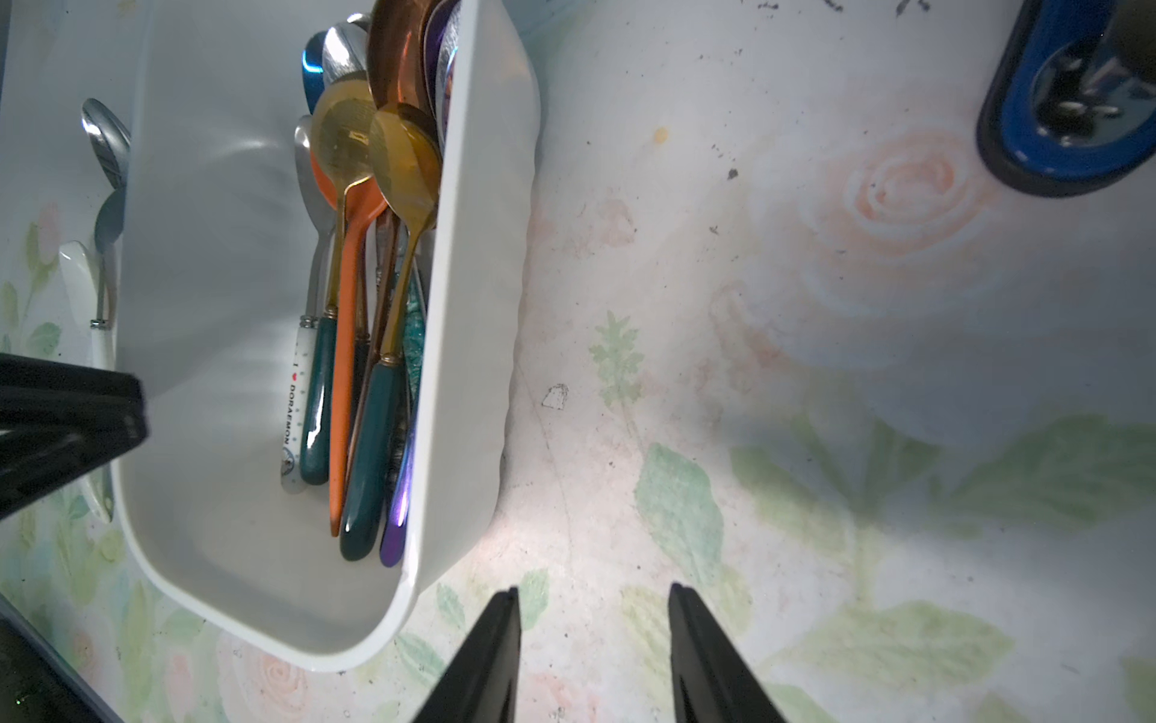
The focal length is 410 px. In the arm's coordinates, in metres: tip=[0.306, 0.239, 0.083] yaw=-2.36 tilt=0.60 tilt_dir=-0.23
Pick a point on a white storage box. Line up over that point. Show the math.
White storage box: pixel (230, 543)
Where the gripper would land: (643, 513)
Offset right in the image: about -0.170 m
Offset up in the image: about -0.018 m
Image right, in the arm's axes = (cos(yaw), sin(yaw)) = (cos(-2.36), sin(-2.36)) = (-0.710, -0.704)
Image up, in the arm's axes = (-sin(yaw), cos(yaw)) = (0.704, -0.710)
Move = offset right * image right + offset up * image up = -0.170 * (-0.710, -0.704) + (-0.018) * (0.704, -0.710) = (0.108, 0.132) m
Goal = tip + move = (0.306, 0.239) + (0.108, 0.132) = (0.414, 0.371) m
Length of the move = sqrt(0.108^2 + 0.132^2) = 0.171 m
Lined up already (within 0.02 m)? 0.171 >= 0.02, so no
